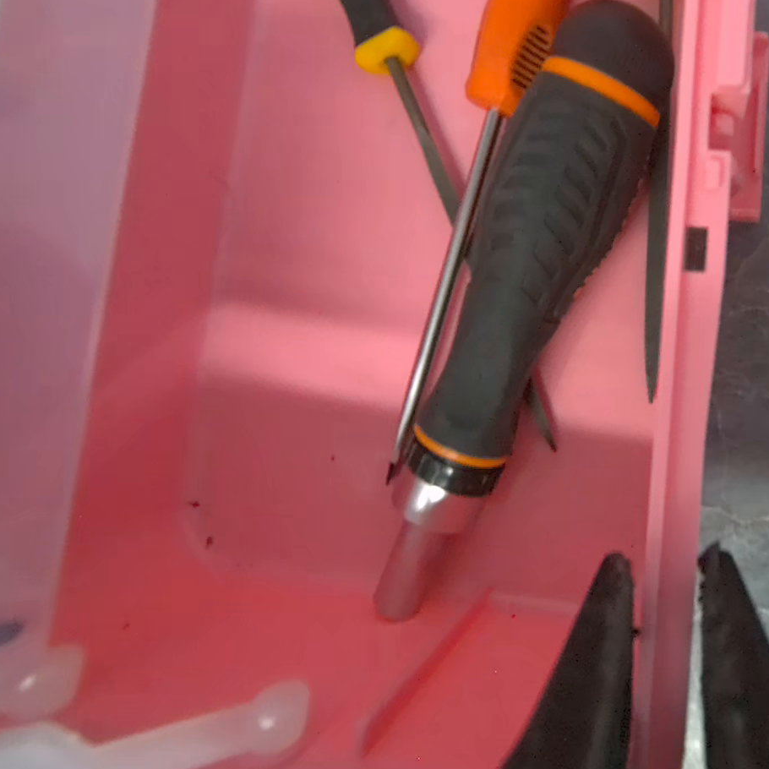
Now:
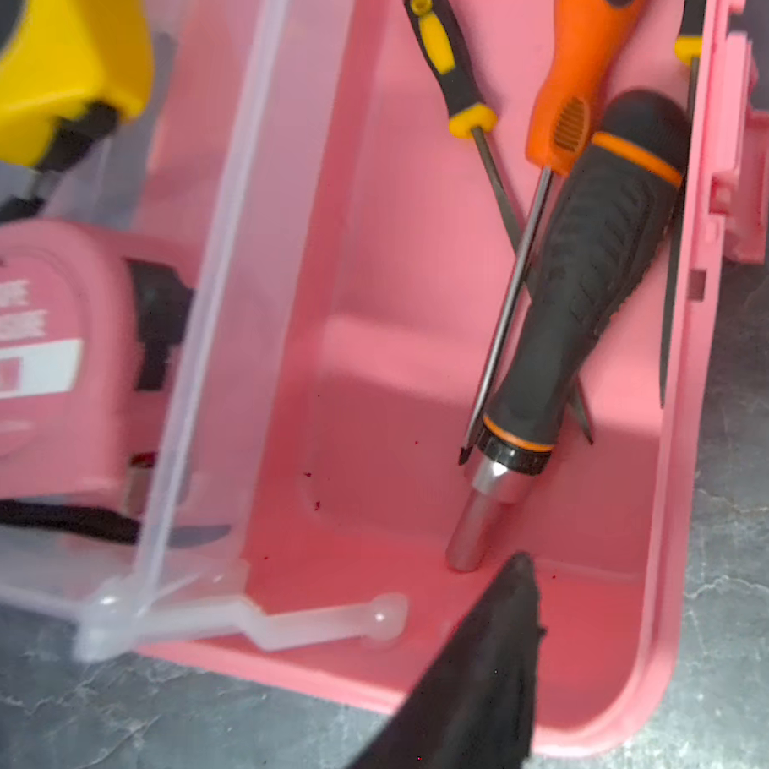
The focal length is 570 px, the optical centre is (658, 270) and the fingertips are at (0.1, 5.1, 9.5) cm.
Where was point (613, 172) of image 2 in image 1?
[572, 107]
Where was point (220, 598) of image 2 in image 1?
[7, 736]
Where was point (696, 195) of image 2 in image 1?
[691, 129]
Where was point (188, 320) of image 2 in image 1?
out of view
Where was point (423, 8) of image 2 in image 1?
out of view
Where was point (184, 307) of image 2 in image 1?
out of view
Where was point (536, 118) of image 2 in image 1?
[479, 47]
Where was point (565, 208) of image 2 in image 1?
[510, 156]
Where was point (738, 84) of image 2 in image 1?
out of view
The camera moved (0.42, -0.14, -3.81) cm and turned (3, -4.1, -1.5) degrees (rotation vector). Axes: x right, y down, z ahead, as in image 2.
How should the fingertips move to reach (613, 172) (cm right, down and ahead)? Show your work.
Match in image 1: (572, 107)
Lens distortion: small
With the camera's turn undone = (572, 107) rotated by (-3, 4.1, 1.5) degrees = (618, 138)
Disparity in y = 138 - 172 = -34 px
Pixels from centre = 138 - 270 = -132 px
Depth = (focal length · move down - pixels from centre · move ahead) / disparity = (570 · (-0.14) - (-132) · (-3.81)) / (-34) = (-79.8 - 502.92) / (-34) = -582.72 / (-34) = 17.1 cm
Right of the camera ≈ -1.3 cm
Down from the camera ≈ -2.7 cm
Offset = (right, down, depth) - fingertips = (-1.3, -2.7, 17.1) - (0.1, 5.1, 9.5) = (-1.4, -7.8, 7.6) cm
Would the fingertips close on that exact spot? no
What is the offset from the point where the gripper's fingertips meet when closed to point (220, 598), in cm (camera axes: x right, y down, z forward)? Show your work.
Match in image 1: (7, 736)
Lens distortion: small
With the camera's turn undone = (7, 736) rotated by (-3, 4.1, 1.5) degrees = (58, 733)
Disparity in x = 58 - 220 = -162 px
Pixels from centre = 58 - 658 = -600 px
Depth = (focal length · move right - pixels from centre · move ahead) / disparity = (570 · 0.42 - (-600) · (-3.81)) / (-162) = (239.4 - 2286) / (-162) = -2046.6 / (-162) = 12.6 cm
Right of the camera ≈ -9.7 cm
Down from the camera ≈ 6.7 cm
Offset = (right, down, depth) - fingertips = (-9.7, 6.7, 12.6) - (0.1, 5.1, 9.5) = (-9.8, 1.6, 3.1) cm
Would the fingertips close on that exact spot? no
